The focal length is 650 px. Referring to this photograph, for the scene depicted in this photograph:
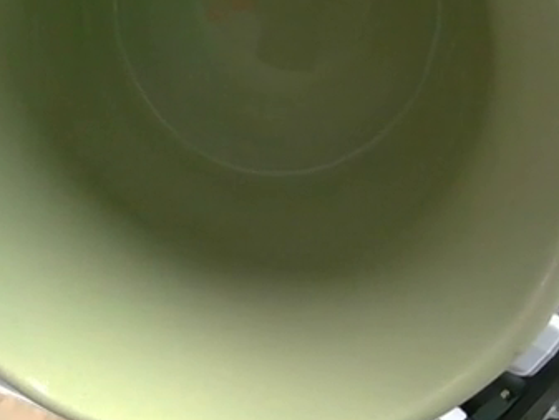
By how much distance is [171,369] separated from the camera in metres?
0.101

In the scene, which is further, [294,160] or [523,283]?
[294,160]

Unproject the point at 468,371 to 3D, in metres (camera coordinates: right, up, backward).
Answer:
(0.025, -0.021, -0.083)

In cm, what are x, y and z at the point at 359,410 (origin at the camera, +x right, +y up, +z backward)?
(1.1, -2.8, -8.8)

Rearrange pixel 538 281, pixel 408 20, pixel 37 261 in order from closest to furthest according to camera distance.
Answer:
1. pixel 538 281
2. pixel 37 261
3. pixel 408 20

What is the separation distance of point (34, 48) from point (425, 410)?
0.091 m

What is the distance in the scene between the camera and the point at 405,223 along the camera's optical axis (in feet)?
0.392

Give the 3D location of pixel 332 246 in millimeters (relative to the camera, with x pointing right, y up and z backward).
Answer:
(10, -7, -128)

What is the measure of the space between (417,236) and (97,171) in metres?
0.063

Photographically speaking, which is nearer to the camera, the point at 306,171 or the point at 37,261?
the point at 37,261

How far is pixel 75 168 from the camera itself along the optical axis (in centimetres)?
12.5

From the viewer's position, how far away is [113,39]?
13.9 centimetres

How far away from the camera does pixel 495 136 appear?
103mm

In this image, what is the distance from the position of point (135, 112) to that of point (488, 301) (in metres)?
0.088

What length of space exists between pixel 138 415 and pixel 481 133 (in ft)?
0.231

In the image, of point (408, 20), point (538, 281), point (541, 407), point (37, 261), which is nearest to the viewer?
point (538, 281)

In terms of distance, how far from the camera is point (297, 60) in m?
0.144

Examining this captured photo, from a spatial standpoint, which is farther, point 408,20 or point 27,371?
point 408,20

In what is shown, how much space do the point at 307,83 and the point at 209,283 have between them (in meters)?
0.051

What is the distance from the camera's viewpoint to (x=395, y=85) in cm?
13.9

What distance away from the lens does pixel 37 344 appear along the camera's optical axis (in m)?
0.095

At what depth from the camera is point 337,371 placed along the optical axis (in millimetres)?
97

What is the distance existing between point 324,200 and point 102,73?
0.053 m
